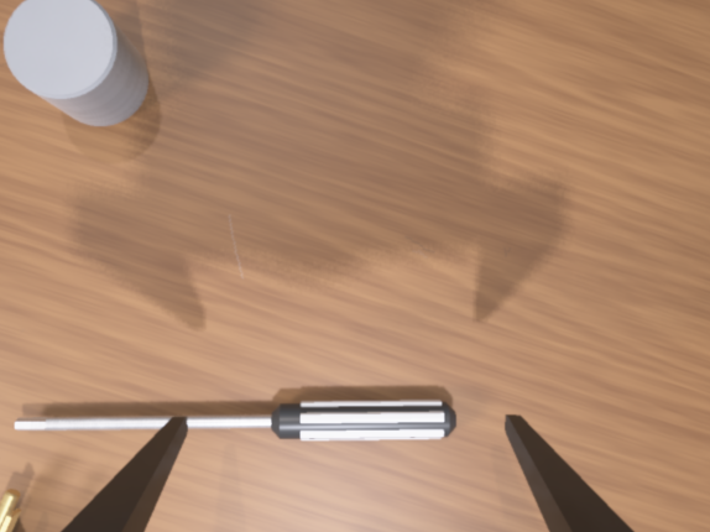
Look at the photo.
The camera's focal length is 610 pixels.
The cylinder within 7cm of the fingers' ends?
no
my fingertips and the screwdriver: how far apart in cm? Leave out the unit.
3.8
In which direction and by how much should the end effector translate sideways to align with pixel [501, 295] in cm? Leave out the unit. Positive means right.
+5.6
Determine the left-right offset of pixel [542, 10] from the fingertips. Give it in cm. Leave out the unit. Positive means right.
+7.2
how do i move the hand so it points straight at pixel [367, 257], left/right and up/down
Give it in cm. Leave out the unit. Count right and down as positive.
[+0.8, -3.2]
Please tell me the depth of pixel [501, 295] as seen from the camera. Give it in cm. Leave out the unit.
21.8
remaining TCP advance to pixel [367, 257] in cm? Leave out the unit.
5.8
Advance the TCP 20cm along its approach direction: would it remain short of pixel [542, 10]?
no
